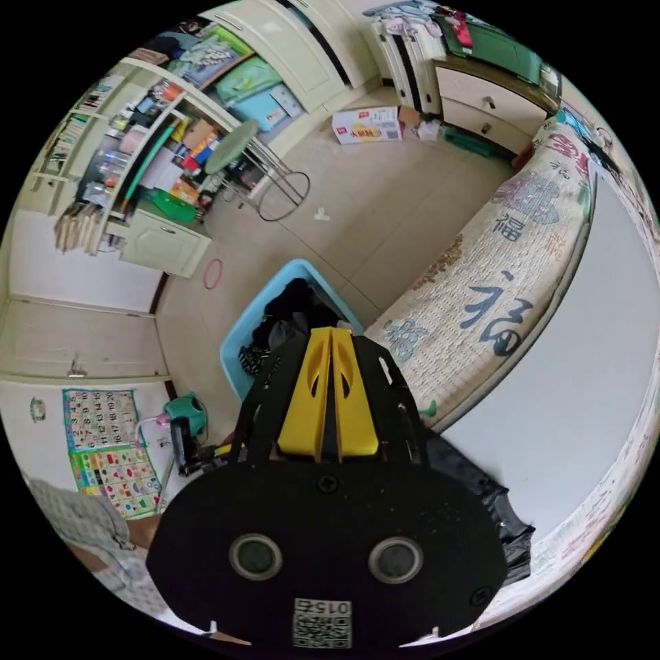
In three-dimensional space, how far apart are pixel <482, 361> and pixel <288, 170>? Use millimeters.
About 1397mm.
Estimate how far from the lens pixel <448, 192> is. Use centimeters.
Roughly 54.5cm from the viewpoint.
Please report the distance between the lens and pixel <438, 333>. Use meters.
That's 0.237m.
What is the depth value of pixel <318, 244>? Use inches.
Around 31.2in.
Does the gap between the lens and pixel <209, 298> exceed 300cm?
no
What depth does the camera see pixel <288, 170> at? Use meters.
0.953m, roughly.
